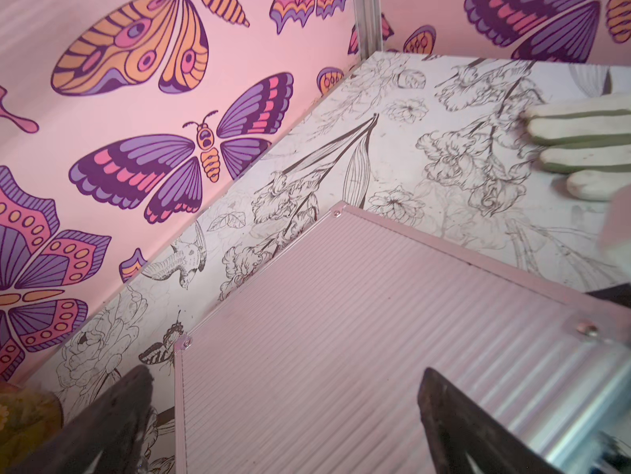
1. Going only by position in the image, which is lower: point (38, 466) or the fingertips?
In the image, point (38, 466) appears lower than the fingertips.
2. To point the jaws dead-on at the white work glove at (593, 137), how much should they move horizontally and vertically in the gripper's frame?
Move the gripper 31 cm right and 4 cm up.
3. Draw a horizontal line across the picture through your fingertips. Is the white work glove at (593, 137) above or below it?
The white work glove at (593, 137) appears above the fingertips in the picture.
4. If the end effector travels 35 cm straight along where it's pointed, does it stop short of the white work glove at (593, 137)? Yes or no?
No
